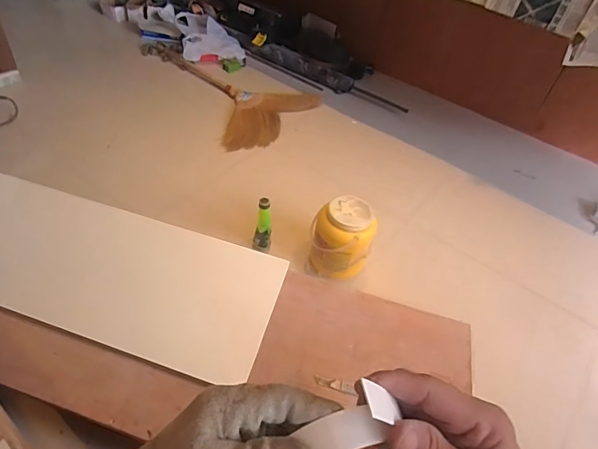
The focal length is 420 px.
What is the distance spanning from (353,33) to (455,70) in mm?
526

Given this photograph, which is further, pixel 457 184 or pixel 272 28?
pixel 272 28

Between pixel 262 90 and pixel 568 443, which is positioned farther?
pixel 262 90

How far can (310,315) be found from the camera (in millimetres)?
1006

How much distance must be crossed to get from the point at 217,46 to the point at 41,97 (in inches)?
32.37

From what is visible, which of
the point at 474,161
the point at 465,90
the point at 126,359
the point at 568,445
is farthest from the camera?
the point at 465,90

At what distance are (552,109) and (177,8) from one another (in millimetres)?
1831

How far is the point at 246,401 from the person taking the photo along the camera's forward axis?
0.834ft

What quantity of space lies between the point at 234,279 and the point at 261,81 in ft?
4.077

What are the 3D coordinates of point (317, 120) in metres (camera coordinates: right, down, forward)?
(0.075, -0.437, 1.801)

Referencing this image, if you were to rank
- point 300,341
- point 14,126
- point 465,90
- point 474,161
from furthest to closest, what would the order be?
point 465,90 → point 474,161 → point 14,126 → point 300,341

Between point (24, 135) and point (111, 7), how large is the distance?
1.051 meters

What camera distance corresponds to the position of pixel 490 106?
2.061 meters

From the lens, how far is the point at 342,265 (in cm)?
115.4

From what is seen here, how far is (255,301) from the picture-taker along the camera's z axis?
101.7cm

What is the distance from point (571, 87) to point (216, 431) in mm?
2002

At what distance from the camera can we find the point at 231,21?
208.2cm

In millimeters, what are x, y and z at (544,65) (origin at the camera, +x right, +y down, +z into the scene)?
(977, -634, 1790)

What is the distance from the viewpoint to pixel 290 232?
1414mm

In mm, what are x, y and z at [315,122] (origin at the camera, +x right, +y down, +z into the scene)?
(64, -431, 1796)

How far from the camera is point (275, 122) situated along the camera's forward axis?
68.02 inches

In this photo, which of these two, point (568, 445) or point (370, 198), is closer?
point (568, 445)

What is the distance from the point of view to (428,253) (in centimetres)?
139.9
